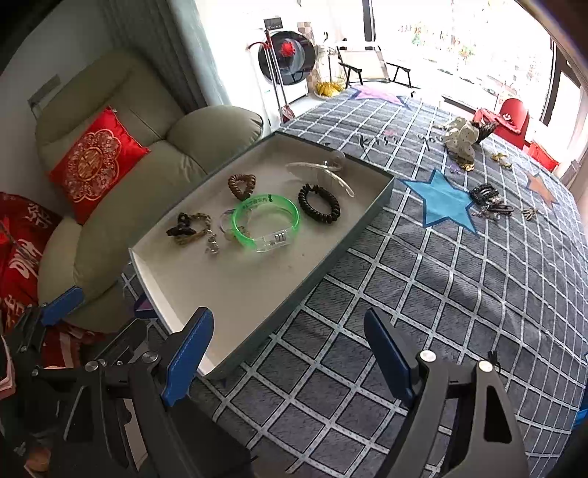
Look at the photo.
Where in the image can you see a grey tray? Write "null" for anything that's not in the picture.
(371, 206)
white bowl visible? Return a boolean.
False
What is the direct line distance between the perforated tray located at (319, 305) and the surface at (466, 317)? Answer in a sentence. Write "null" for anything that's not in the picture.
null
